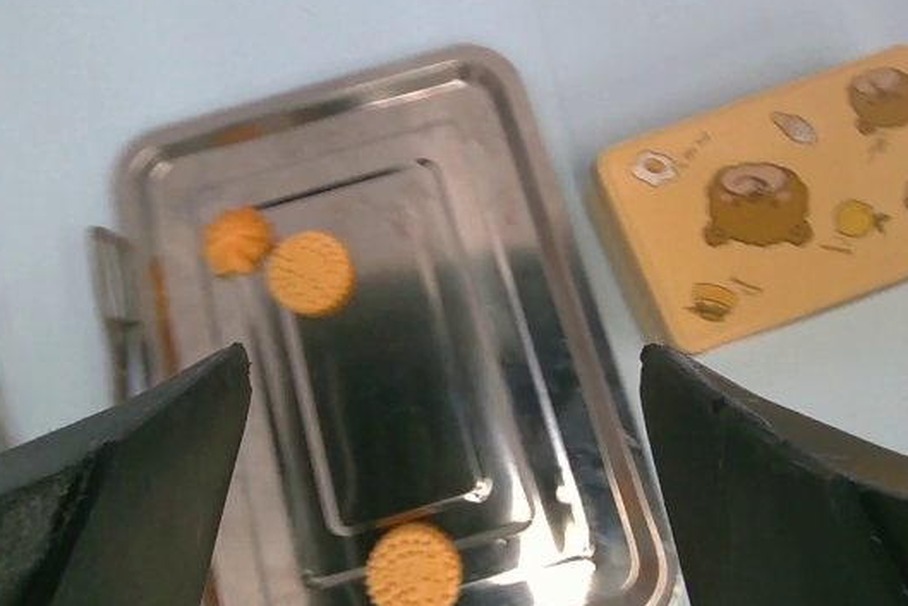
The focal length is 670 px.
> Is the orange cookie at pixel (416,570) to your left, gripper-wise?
Yes.
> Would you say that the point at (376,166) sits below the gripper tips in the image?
No.
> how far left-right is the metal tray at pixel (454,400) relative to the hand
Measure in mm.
3 mm to the right.
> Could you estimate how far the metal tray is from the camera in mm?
374 mm.
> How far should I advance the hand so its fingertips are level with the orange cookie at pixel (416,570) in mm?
21 mm.
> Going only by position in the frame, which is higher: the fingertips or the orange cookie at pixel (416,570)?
The fingertips.
